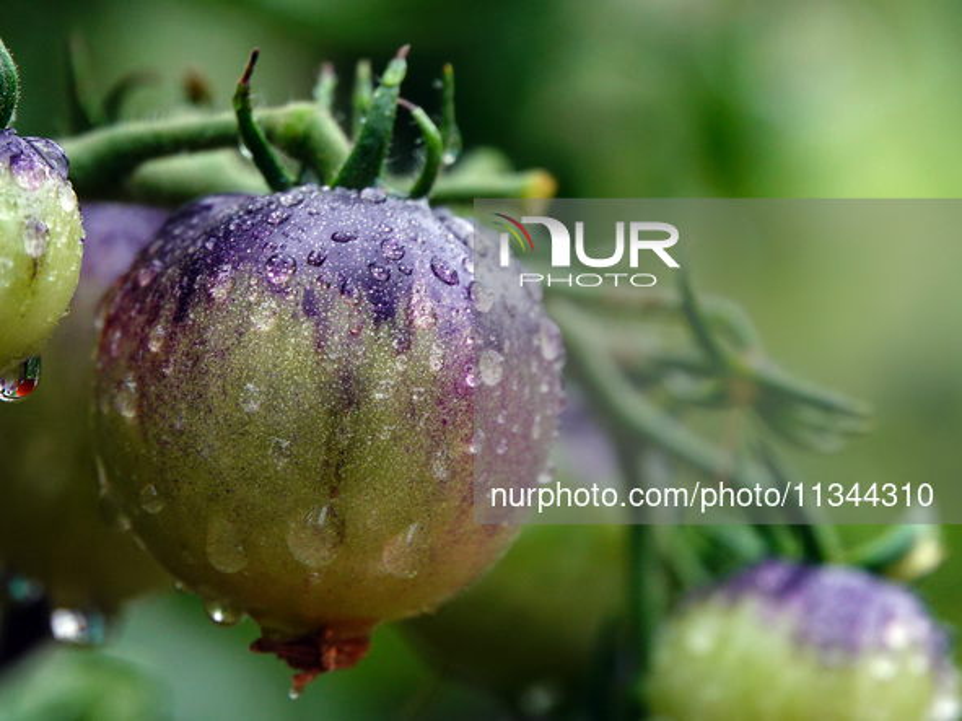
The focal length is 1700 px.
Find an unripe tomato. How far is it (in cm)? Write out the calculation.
Position in the image: (316, 412)
Endpoints: (287, 192), (350, 661)
Apparent span = √((350 − 287)² + (661 − 192)²) = 473 px
Real span ≈ 3.0 cm
Distance = focal length × real span ÷ apparent span = 1700 × 3.0 ÷ 473 = 10.8 cm
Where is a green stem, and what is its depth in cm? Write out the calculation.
Position in the image: (194, 135)
Endpoints: (67, 155), (337, 129)
Apparent span = √((337 − 67)² + (155 − 129)²) = 271 px
Real span ≈ 1.9 cm
Distance = focal length × real span ÷ apparent span = 1700 × 1.9 ÷ 271 = 11.9 cm
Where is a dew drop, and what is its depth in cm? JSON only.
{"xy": [314, 537], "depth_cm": 10.7}
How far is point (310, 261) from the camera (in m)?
0.107
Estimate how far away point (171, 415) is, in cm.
10.7
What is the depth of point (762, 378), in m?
0.154
